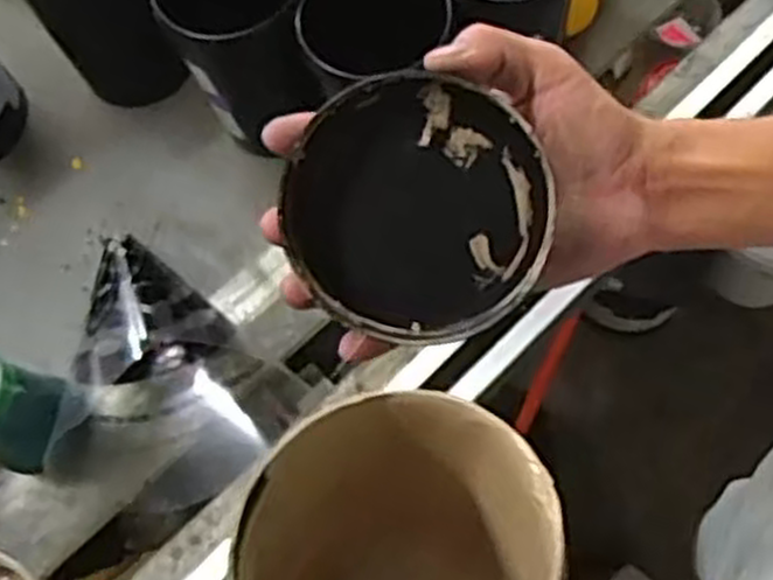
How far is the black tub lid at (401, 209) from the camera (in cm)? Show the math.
Endpoints: (277, 209), (556, 209)
Physical size ≈ 11.6 cm
Size in pixels = 556 - 277 = 279 px
Focal length ≈ 930 px
Distance = focal length × physical size / size in pixels = 930 × 11.6 / 279 = 38.7 cm
